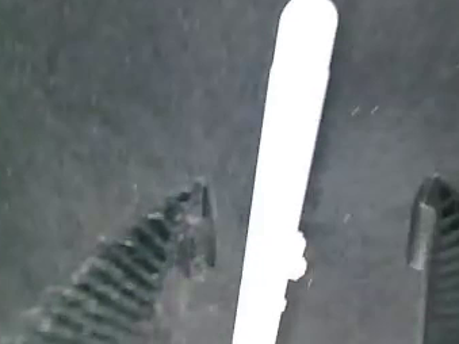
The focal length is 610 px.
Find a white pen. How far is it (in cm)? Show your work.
Pixel: (282, 210)
Endpoints: (250, 211), (301, 218)
Size in pixels = √((301 - 250)² + (218 - 211)²) = 51 px
Physical size ≈ 1.3 cm
Distance = focal length · physical size / size in pixels = 610 · 1.3 / 51 = 15.5 cm
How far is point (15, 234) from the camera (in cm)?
17.2
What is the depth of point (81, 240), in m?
0.172
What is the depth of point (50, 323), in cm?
9.4
